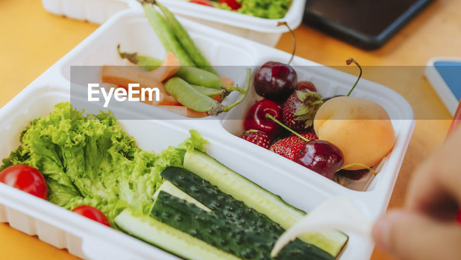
Operator: Distance of the cucumber stick seen at x=209, y=257 from the lens?
(A) 31.5 centimeters (B) 14.4 centimeters (C) 68.9 centimeters (D) 6.6 centimeters
Robot: A
Operator: Distance of the apricot seen at x=355, y=129 from the lens?
(A) 72.2 centimeters (B) 36.2 centimeters (C) 9.1 centimeters (D) 18.1 centimeters
Robot: B
Operator: Distance of the curly lettuce seen at x=94, y=161 from the lens?
(A) 60.8 centimeters (B) 101.1 centimeters (C) 36.6 centimeters (D) 167.9 centimeters
Robot: C
Operator: Do you know how wide the apricot seen at x=355, y=129 is?
(A) 0.5 centimeters (B) 2.3 centimeters (C) 4.9 centimeters (D) 1.1 centimeters
Robot: C
